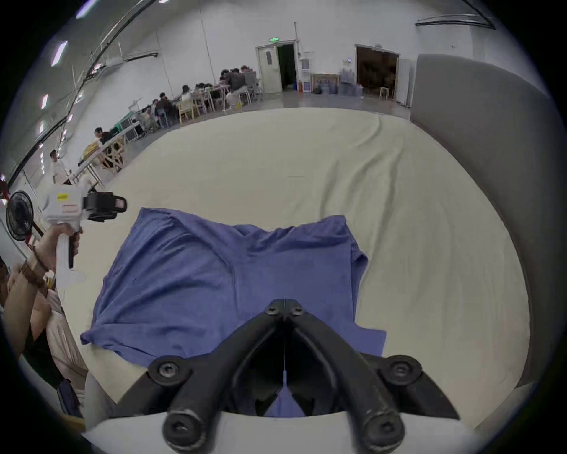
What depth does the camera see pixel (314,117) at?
Close to 737 mm.
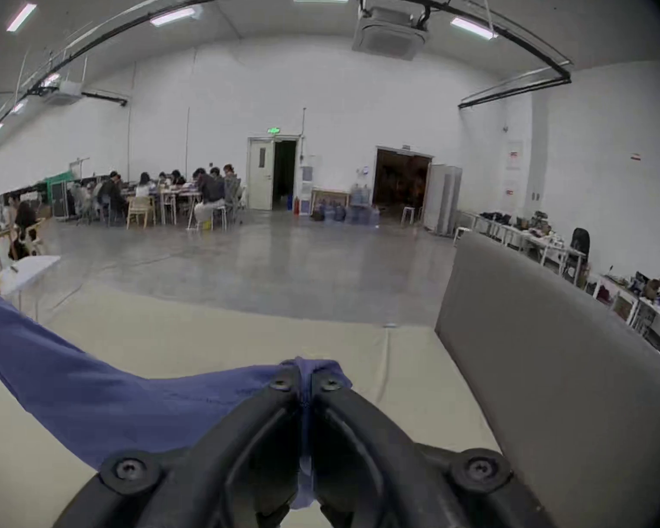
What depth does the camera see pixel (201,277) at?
Close to 2493 mm.
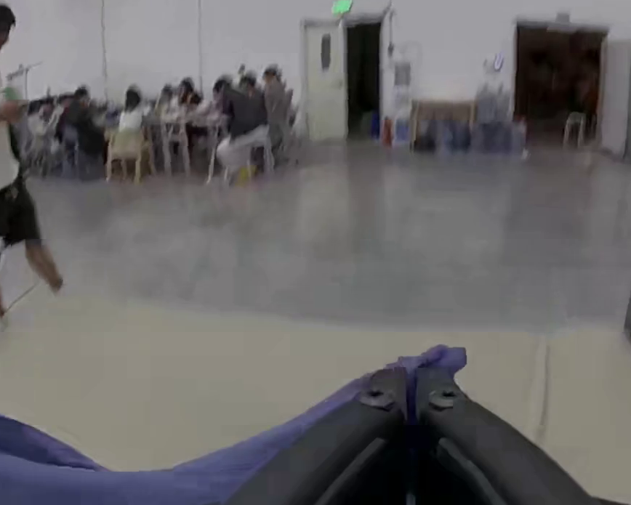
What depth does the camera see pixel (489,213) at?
Close to 3491 mm.
